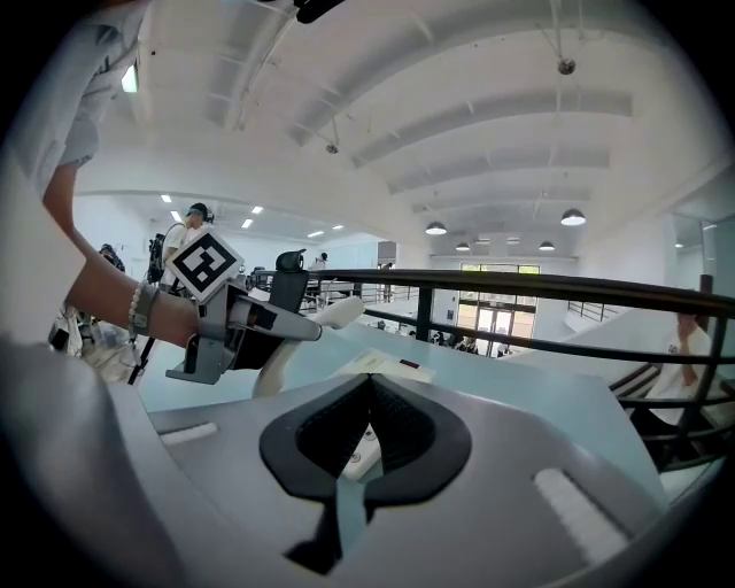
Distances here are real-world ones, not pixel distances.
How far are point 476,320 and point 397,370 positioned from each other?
795.3 cm

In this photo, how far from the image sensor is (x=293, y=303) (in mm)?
1057

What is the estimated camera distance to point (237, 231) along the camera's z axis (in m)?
5.02

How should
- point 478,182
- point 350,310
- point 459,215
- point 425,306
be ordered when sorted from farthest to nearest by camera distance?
point 459,215
point 478,182
point 425,306
point 350,310

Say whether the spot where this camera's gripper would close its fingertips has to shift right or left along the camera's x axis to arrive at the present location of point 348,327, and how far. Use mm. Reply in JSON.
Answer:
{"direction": "left", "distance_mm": 90}

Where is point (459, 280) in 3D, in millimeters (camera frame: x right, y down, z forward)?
(336, -34, 607)

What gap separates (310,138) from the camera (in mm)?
2515

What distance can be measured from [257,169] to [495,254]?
6889 millimetres

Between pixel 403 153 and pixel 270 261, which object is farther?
pixel 270 261

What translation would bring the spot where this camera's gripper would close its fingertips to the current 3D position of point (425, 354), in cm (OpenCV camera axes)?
(18.2, 15.0, 40.9)

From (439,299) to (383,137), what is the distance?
6493mm

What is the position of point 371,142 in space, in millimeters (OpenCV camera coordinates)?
(32, -3058, 2984)

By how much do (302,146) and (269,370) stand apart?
405.8cm

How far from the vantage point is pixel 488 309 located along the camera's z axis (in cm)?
638.2

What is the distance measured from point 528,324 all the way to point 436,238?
4750 millimetres

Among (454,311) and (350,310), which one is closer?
(350,310)

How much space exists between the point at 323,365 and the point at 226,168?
3.76 metres

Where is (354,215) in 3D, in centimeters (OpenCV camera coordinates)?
(-40.3, -192.0, 425.6)

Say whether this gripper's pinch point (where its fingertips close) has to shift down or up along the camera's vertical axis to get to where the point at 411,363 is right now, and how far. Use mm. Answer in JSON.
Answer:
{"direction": "down", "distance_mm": 87}

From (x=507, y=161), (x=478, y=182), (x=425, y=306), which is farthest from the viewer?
(x=478, y=182)

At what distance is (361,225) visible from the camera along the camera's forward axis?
450.3 cm

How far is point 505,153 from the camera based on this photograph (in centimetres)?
244.2

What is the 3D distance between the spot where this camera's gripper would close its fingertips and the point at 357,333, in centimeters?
61.0

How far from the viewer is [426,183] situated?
4009 mm

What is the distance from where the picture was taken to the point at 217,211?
15.417 ft

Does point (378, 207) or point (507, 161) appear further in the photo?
point (378, 207)

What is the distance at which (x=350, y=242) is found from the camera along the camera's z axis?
6078 mm
